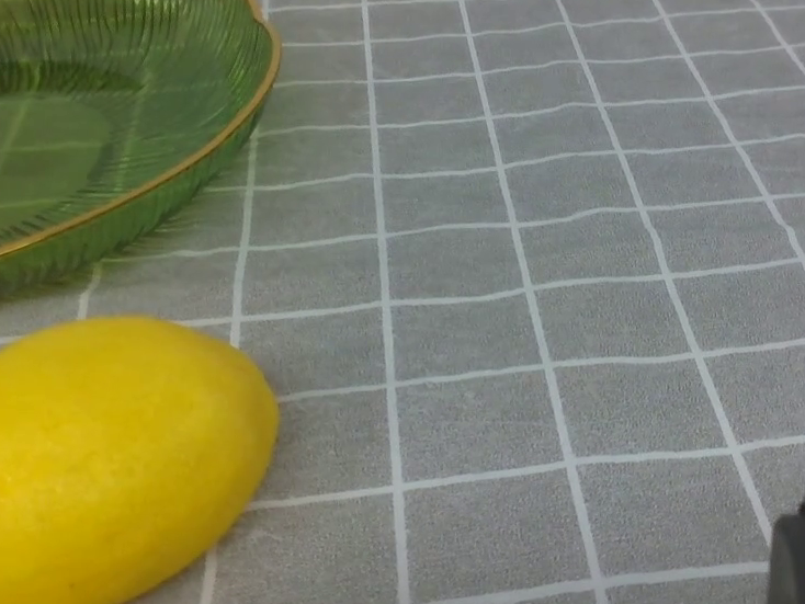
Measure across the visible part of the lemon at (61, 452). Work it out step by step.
Real size ≈ 6.6 cm
Edge pixels: (3, 348), (140, 594)
Size in pixels = √((140 - 3)² + (594 - 348)²) = 282 px
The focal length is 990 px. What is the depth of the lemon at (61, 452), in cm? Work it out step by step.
Depth = focal length × real size / size in pixels = 990 × 6.6 / 282 = 23.2 cm
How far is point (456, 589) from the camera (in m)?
0.25
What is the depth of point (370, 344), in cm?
31.3
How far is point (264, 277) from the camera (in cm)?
33.8
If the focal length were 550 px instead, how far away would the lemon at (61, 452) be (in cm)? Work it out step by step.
Depth = focal length × real size / size in pixels = 550 × 6.6 / 282 = 12.9 cm
